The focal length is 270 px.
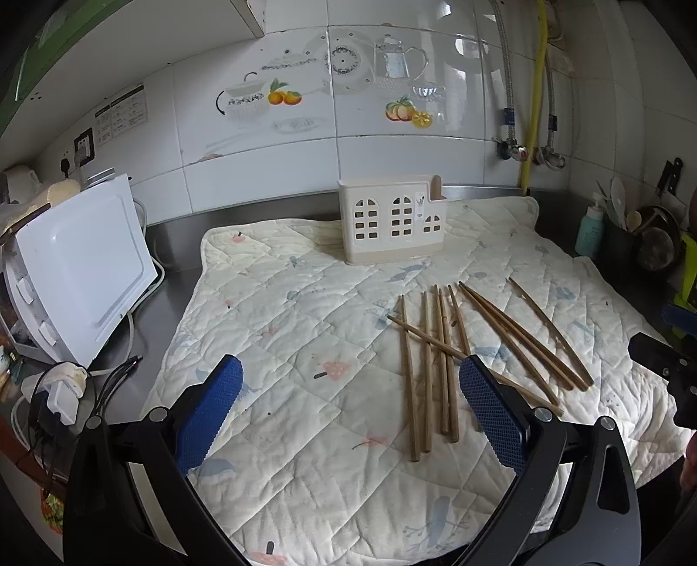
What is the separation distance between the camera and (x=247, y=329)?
0.338 metres

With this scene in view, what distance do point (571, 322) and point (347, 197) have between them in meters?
0.396

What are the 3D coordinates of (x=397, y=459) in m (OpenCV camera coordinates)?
(0.038, 0.146, 0.184)

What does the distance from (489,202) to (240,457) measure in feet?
2.065

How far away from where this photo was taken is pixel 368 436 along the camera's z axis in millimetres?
206

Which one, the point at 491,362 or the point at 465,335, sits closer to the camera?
the point at 491,362

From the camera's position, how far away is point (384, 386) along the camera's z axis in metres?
0.252

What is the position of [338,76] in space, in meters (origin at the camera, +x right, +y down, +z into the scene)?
(-0.024, -0.390, 0.402)

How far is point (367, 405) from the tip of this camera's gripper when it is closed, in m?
0.134

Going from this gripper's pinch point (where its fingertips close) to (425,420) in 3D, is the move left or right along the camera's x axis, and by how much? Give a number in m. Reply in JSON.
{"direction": "right", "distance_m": 0.067}

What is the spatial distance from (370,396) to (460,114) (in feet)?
1.828

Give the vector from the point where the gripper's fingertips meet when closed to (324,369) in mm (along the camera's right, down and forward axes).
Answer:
(-28, 59, 144)

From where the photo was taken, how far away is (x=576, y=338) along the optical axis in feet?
0.851

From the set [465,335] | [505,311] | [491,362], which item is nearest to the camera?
[491,362]

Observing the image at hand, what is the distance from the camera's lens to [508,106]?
0.416 m

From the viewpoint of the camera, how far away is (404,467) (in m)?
0.176

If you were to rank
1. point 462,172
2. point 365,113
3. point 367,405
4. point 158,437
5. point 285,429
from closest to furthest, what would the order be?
point 158,437, point 285,429, point 367,405, point 365,113, point 462,172

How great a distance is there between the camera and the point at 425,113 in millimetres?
455

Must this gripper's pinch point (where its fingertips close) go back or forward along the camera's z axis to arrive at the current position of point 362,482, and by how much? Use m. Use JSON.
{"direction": "forward", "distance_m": 0.037}

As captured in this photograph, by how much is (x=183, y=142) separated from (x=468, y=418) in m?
0.651

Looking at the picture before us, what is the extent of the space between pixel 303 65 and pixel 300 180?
0.242 meters

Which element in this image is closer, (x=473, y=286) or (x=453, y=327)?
(x=453, y=327)

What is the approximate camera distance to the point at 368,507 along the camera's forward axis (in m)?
0.148

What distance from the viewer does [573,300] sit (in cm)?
32.7

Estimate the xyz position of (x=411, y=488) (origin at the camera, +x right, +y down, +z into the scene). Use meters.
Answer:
(0.046, 0.161, 0.159)

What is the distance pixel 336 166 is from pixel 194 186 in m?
0.305
